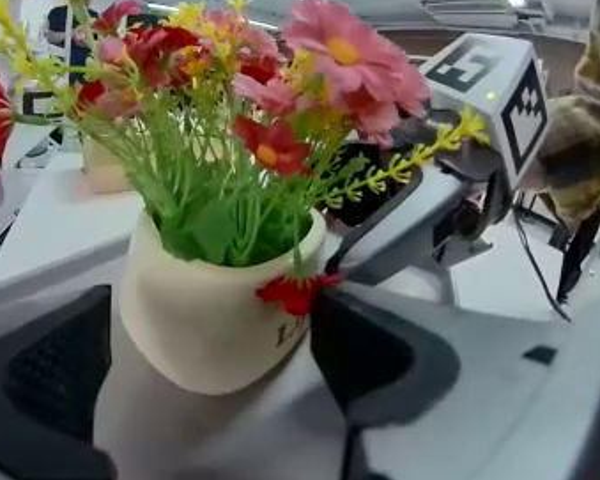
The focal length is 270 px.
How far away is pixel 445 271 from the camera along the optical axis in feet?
0.961

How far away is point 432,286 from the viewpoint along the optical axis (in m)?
0.295

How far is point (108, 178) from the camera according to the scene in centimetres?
28.2

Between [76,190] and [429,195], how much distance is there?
0.389m

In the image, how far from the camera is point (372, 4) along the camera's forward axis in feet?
12.699

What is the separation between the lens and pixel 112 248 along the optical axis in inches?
7.35

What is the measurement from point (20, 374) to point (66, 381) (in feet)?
0.062

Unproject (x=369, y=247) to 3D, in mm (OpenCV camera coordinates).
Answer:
(33, 4, 137)

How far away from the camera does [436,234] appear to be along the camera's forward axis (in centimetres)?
15.5

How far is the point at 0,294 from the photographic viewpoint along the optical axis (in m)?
0.110

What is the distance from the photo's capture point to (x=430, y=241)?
15.6 cm

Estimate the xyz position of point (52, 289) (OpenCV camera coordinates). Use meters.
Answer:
(-0.163, 0.047, 0.139)

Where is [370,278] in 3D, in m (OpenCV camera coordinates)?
(0.036, 0.020, 0.145)

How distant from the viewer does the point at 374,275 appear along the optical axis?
0.145 m
